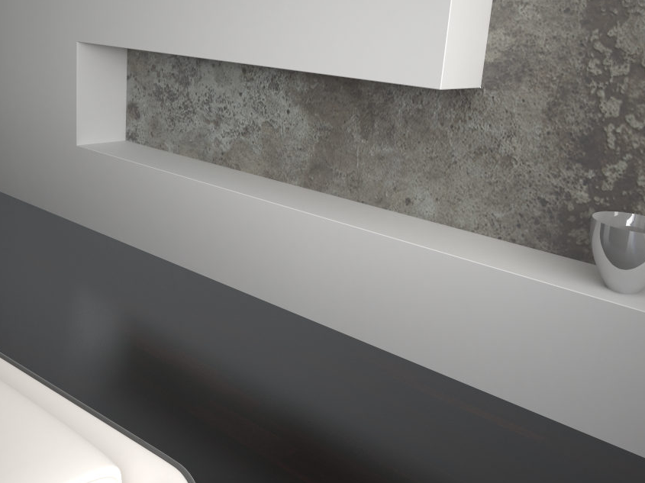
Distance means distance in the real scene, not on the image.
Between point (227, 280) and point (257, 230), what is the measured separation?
28 centimetres

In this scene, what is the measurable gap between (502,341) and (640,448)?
1.40ft

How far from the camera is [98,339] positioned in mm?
2160

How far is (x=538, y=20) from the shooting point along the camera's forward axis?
2.02 meters

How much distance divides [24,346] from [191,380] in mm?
548

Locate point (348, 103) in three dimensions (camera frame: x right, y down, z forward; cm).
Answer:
(10, -52, 249)

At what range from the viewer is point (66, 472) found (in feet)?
1.63

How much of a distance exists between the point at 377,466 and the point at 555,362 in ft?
1.98

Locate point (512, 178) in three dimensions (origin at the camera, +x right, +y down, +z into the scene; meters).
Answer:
(0.61, -0.20, 2.17)

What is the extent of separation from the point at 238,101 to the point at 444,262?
124 centimetres

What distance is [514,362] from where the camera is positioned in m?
2.00

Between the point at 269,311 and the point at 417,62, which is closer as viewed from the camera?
the point at 417,62

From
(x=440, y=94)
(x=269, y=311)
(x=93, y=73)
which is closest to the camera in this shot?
(x=440, y=94)

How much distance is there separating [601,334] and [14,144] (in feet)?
9.76

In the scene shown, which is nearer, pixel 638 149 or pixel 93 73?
pixel 638 149

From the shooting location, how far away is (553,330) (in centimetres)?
191

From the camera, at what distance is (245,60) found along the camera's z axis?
239cm

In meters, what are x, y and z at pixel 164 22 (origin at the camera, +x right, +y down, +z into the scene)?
(-0.63, -0.88, 2.61)

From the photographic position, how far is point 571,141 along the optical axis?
2039mm

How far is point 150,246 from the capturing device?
2.93 metres

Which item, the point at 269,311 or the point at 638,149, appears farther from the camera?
the point at 269,311

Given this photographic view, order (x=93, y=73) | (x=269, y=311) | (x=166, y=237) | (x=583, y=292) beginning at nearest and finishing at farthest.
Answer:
(x=583, y=292) < (x=269, y=311) < (x=166, y=237) < (x=93, y=73)

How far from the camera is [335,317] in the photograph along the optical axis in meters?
2.37
